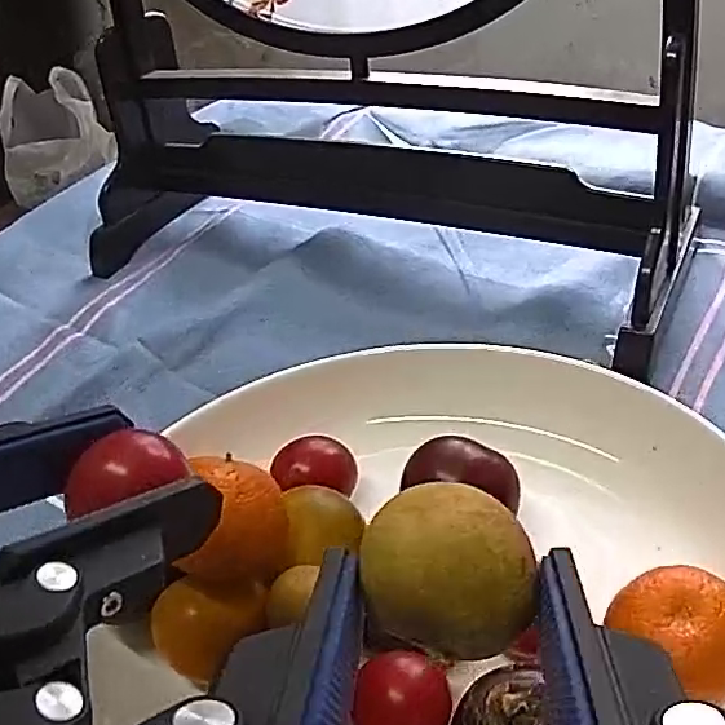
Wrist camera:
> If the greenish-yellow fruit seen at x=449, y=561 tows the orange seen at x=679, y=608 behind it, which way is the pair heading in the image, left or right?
left
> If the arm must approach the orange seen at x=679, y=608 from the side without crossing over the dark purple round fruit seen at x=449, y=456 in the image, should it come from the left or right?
right
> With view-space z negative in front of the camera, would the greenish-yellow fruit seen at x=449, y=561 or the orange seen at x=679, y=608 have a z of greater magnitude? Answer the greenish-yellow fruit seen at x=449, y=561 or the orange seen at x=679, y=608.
the orange
